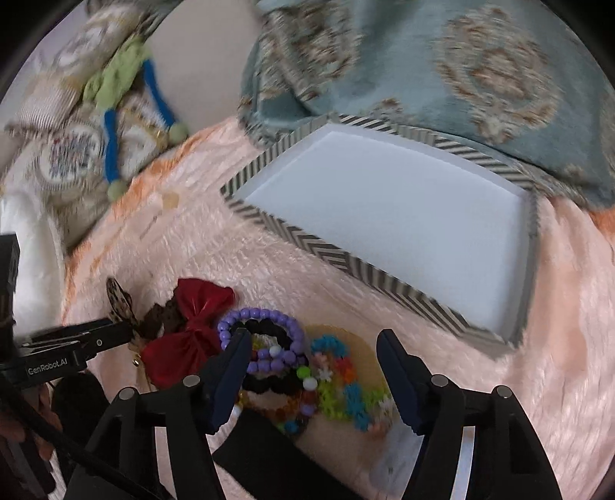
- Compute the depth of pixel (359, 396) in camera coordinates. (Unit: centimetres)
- approx. 14 cm
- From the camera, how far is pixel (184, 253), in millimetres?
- approx. 252 mm
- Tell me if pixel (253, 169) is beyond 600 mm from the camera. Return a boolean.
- false
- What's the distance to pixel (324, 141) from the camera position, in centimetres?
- approx. 33 cm
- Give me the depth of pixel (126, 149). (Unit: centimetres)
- approx. 47 cm
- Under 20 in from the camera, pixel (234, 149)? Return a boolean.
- true
